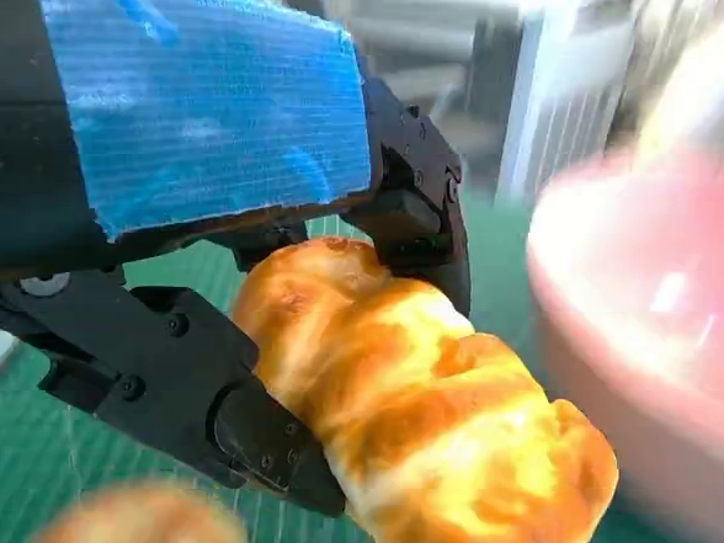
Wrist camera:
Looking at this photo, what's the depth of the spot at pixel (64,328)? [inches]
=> 2.6 inches from the camera.
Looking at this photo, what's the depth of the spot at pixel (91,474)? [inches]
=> 8.3 inches from the camera.
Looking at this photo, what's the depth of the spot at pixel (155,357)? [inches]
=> 3.0 inches from the camera.
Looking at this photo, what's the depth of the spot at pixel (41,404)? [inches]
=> 9.4 inches from the camera.
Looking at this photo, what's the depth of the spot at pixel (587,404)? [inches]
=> 6.0 inches from the camera.
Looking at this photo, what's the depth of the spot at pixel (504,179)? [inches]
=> 54.4 inches from the camera.
